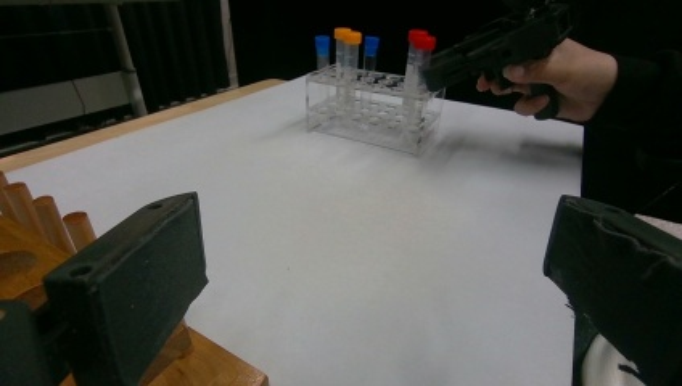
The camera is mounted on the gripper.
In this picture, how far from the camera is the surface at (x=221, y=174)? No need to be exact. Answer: About 36 centimeters.
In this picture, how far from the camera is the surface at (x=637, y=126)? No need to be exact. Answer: About 36 centimeters.
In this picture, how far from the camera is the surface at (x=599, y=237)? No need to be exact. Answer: About 7 centimeters.
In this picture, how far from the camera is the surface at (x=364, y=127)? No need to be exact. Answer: About 43 centimeters.
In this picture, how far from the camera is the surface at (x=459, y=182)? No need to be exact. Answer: About 36 centimeters.
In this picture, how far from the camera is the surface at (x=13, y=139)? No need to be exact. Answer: About 173 centimeters.
